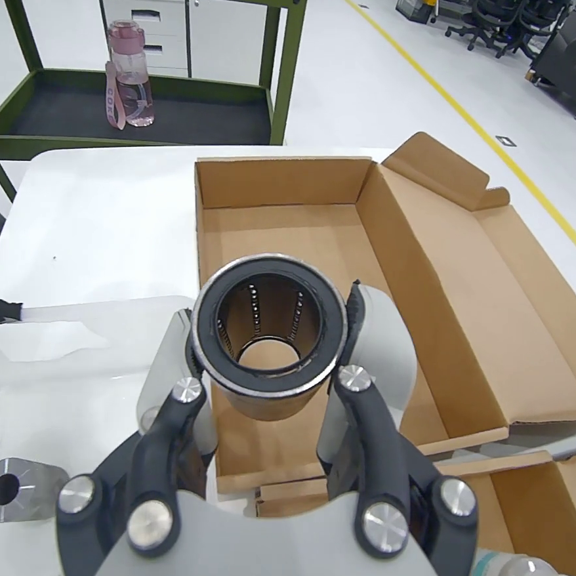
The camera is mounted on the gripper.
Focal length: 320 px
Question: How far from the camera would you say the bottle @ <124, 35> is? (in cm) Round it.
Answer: 63 cm

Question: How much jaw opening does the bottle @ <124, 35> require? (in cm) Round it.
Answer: 7 cm

